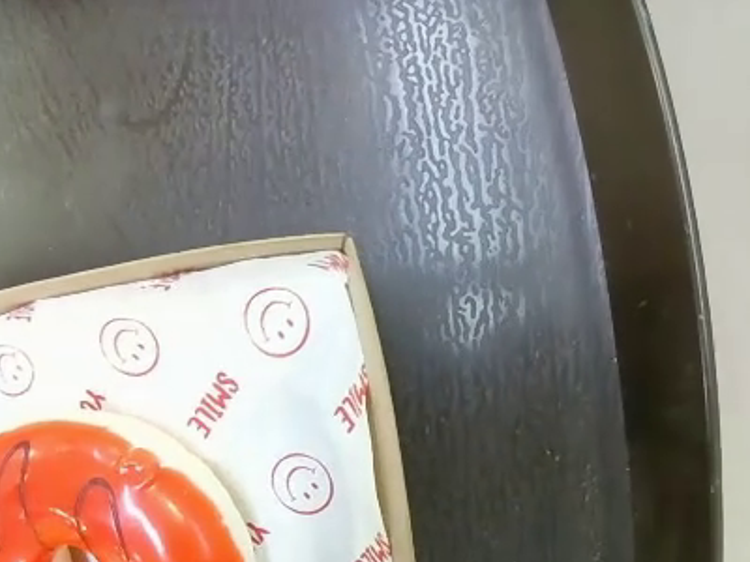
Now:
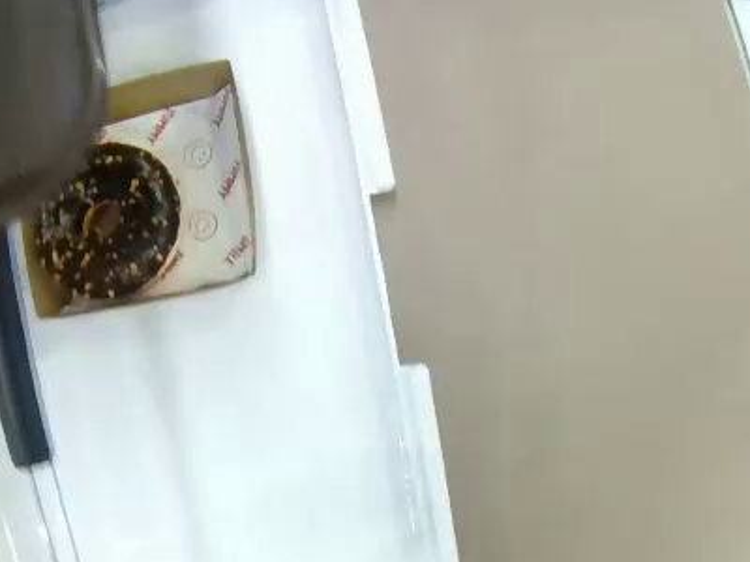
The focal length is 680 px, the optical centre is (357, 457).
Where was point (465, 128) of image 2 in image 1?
out of view
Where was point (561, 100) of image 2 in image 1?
out of view
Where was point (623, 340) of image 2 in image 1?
out of view
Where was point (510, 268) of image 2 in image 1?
out of view
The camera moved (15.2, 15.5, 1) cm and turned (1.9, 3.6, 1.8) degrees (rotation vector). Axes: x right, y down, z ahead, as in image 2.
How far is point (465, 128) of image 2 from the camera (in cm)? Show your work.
Match in image 1: out of view, so can't triangulate
Depth by eye ≈ 36.4 cm
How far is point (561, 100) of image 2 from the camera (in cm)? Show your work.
Match in image 1: out of view, so can't triangulate
Depth by eye ≈ 35.5 cm
